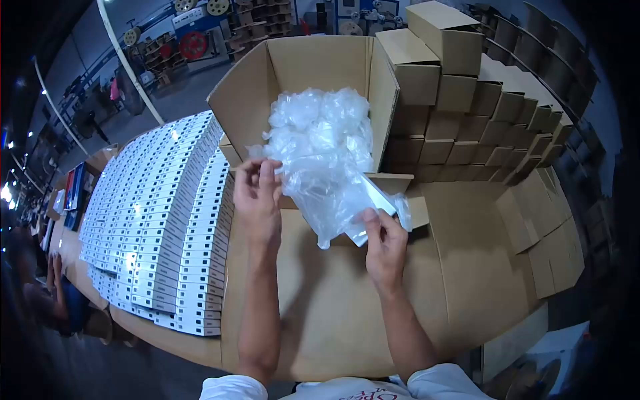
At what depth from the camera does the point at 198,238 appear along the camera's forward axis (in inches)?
18.49

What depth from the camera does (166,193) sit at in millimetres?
440

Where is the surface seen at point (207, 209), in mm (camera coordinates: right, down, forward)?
(-298, 24, 512)

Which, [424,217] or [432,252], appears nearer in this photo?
[424,217]

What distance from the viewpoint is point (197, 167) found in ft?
1.791

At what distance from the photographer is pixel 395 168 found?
0.526m

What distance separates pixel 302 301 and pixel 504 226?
76.1cm

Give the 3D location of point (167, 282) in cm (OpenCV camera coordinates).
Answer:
(-35.2, 19.7, 36.7)

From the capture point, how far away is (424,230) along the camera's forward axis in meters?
0.523

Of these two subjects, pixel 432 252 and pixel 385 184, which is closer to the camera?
pixel 385 184

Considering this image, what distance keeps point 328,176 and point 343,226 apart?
72 millimetres

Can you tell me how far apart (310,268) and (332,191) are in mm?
290

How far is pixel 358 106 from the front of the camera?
52.3 centimetres

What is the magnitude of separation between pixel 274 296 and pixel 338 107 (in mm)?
449

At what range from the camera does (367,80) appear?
504 mm

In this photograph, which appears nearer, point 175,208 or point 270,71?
point 175,208

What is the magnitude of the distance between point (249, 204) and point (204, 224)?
31.0cm

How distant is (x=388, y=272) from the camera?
0.829 ft

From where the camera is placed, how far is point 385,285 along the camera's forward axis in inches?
10.06

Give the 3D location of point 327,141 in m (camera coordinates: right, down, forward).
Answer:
(0.031, -0.142, 0.480)

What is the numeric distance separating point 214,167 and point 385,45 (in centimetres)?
57.4
